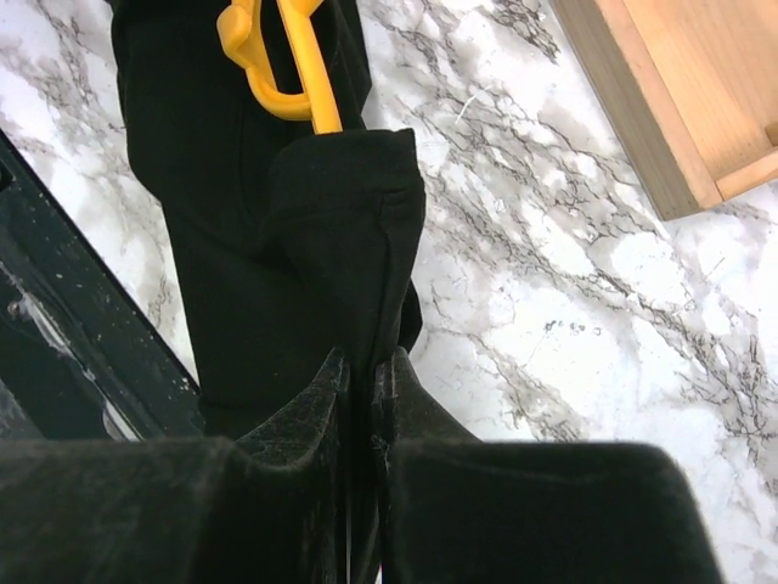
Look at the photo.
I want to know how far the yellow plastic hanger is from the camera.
I'd say 13.5 centimeters.
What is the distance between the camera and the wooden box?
About 35.2 centimeters.
